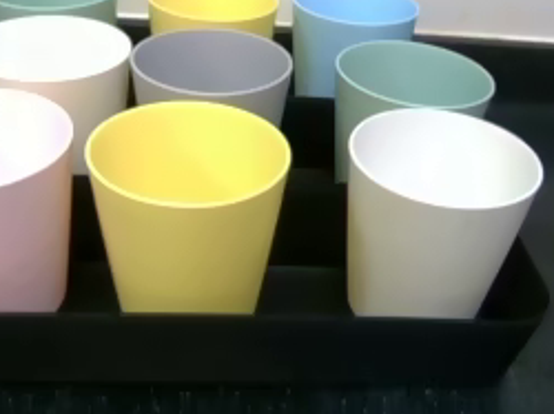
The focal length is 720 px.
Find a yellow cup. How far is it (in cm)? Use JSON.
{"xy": [187, 158], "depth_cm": 32.2}
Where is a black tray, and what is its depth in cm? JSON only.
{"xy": [300, 344], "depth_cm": 28.9}
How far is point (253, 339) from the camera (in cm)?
28.5
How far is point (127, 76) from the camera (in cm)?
35.7
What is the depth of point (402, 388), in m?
0.309
